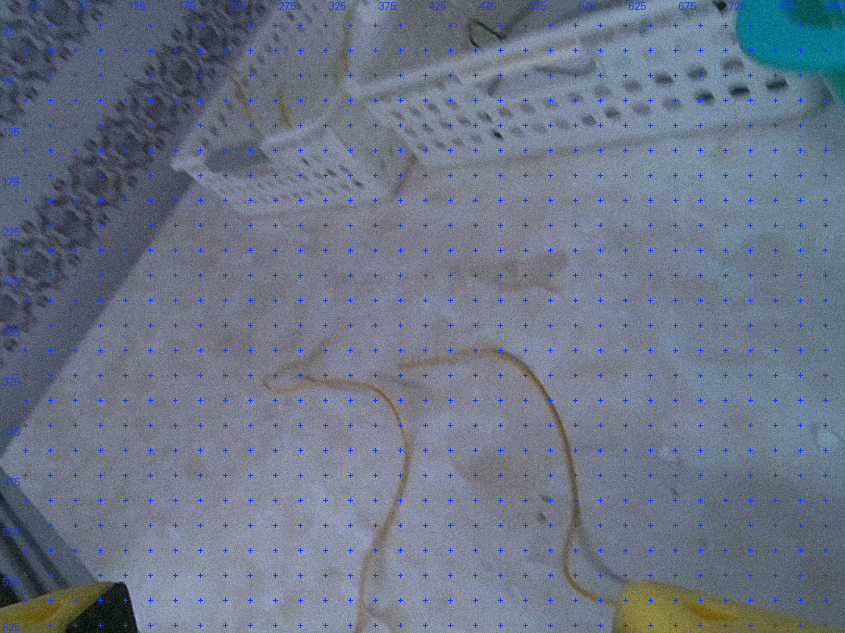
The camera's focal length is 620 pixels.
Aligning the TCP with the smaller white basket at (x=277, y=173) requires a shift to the left.
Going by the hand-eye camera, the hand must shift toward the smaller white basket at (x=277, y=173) up.
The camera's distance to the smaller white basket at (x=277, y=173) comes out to 18.2 inches.
